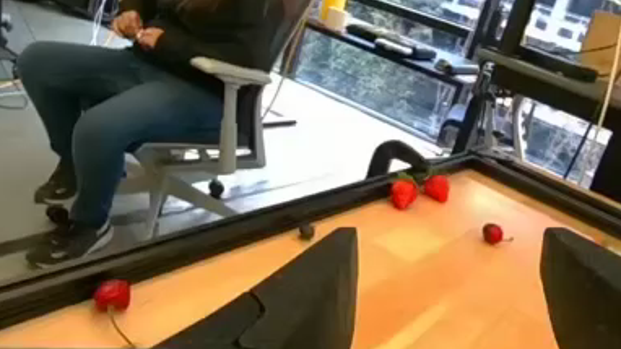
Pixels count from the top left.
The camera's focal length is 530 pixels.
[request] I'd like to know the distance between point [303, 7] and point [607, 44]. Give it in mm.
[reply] Looks like 809 mm.
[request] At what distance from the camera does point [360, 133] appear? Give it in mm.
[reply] 2951 mm, roughly.
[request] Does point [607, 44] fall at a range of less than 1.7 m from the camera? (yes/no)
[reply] Yes
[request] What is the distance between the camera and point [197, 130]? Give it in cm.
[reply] Its depth is about 145 cm.
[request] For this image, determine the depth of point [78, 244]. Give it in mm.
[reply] 1575 mm.
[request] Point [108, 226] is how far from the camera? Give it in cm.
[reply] 163 cm, roughly.
